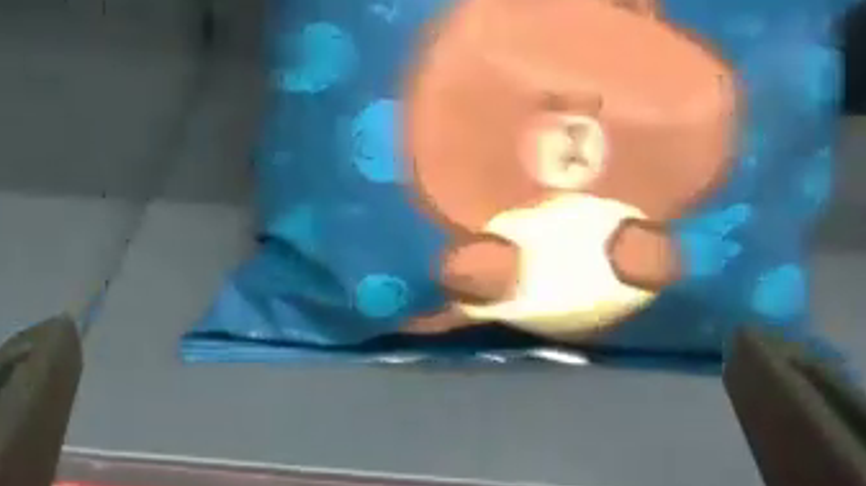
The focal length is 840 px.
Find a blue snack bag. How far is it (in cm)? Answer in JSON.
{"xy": [548, 140], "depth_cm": 22.3}
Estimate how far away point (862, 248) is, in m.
0.337
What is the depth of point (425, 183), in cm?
22.5
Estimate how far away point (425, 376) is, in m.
0.267
